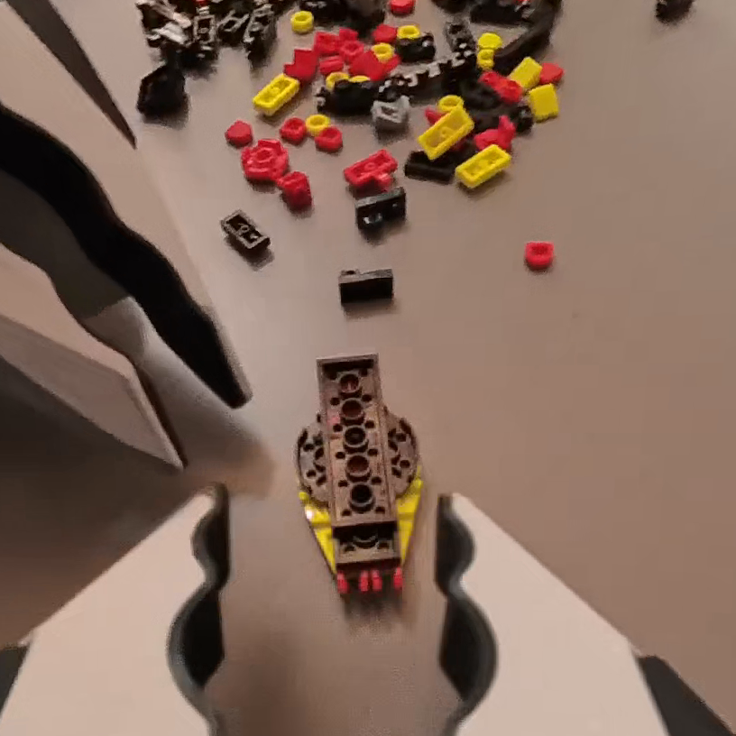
The estimated depth of the surface at (x=278, y=225) from the camera is 0.253 m.
The camera sees the surface at (x=487, y=391) at a depth of 0.209 m.
The photo places the surface at (x=148, y=727) at a depth of 0.072 m.
The camera sees the surface at (x=473, y=566) at a depth of 0.105 m.
Of the surface at (x=99, y=262) and the surface at (x=431, y=694), the one sitting further away is the surface at (x=99, y=262).
The surface at (x=545, y=0) has a depth from the camera of 0.310 m.
The direct distance between the surface at (x=545, y=0) and the surface at (x=431, y=694) works out to 0.257 m.
